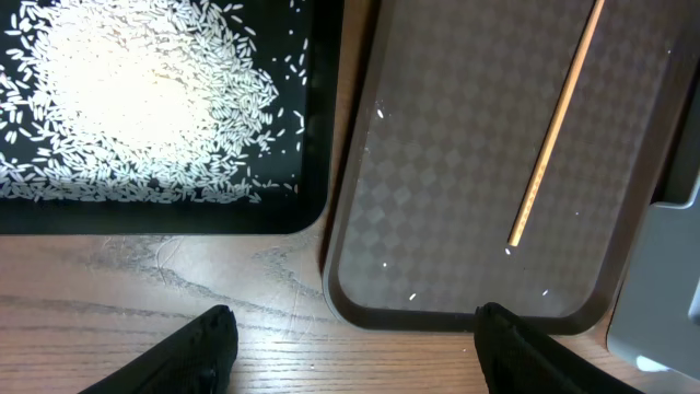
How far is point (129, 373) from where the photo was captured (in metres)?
0.062

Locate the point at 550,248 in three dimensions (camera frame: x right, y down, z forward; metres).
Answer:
(0.179, 0.046, 0.321)

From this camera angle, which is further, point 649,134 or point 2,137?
point 649,134

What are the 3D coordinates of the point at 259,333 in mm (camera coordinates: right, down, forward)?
(-68, 98, 258)

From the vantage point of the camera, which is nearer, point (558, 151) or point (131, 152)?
point (131, 152)

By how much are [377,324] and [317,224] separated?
0.091 m

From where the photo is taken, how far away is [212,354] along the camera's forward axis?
0.292 ft

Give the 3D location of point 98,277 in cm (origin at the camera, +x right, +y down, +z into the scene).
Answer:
(-15.8, 4.9, 21.8)

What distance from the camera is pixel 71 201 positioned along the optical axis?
0.203 meters

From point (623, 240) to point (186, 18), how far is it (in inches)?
16.09

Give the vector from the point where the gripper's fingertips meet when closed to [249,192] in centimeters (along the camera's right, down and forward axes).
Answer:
(-6.6, -3.7, 13.6)

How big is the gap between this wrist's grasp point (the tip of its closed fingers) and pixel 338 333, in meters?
0.196

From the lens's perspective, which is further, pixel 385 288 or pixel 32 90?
pixel 385 288

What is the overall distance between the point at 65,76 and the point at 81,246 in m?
0.098

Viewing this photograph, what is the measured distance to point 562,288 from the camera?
336 millimetres

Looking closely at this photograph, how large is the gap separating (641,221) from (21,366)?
19.68 inches

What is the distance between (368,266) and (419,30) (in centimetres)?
17.2

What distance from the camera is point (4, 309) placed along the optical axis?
0.207m

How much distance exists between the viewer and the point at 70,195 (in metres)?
0.202

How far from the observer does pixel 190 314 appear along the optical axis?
240 millimetres

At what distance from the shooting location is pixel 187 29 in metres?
0.202

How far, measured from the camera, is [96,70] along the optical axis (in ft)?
0.634

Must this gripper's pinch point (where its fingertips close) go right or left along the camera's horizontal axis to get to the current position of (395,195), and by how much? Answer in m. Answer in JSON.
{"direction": "right", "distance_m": 0.032}

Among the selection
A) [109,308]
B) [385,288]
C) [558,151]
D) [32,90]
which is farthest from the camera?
[558,151]

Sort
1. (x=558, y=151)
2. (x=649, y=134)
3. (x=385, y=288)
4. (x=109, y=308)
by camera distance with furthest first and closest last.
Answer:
(x=649, y=134)
(x=558, y=151)
(x=385, y=288)
(x=109, y=308)

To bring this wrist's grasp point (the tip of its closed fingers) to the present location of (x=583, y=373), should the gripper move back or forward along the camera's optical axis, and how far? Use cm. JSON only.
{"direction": "back", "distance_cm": 3.7}

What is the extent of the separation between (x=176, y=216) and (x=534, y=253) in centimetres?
28.9
